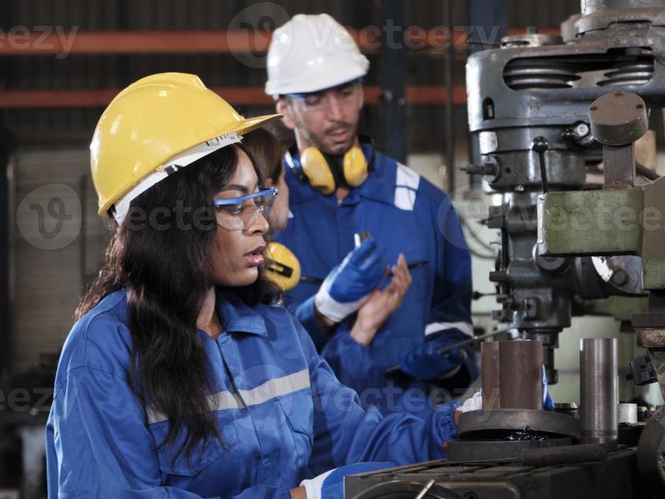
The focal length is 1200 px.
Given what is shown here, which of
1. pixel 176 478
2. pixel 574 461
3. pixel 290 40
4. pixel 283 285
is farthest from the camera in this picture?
pixel 290 40

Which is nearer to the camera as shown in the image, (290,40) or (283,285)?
(283,285)

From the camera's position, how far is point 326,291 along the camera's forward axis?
2.46 meters

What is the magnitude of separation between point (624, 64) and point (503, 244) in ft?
1.39

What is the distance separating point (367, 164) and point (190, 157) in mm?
1253

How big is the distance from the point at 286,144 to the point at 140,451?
1554mm

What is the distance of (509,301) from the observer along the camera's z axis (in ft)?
6.61

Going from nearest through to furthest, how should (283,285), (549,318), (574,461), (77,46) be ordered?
1. (574,461)
2. (549,318)
3. (283,285)
4. (77,46)

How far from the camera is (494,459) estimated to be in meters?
1.12

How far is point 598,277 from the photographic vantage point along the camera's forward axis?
191 cm

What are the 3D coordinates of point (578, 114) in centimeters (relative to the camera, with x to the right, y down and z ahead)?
(37, -21, 183)

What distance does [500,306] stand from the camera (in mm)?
2130

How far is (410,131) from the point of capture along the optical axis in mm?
10583

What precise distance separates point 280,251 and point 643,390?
1.05m

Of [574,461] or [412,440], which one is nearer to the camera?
[574,461]

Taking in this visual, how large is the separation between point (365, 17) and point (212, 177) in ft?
31.4

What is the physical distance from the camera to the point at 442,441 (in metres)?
1.64

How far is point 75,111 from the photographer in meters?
11.2

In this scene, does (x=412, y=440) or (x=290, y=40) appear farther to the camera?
(x=290, y=40)

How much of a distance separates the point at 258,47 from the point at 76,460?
312 inches

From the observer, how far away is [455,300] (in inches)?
111

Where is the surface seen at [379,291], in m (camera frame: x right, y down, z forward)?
(0.10, 0.09, 2.52)

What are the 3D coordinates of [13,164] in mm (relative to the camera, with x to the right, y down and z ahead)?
(-2970, -791, 11115)
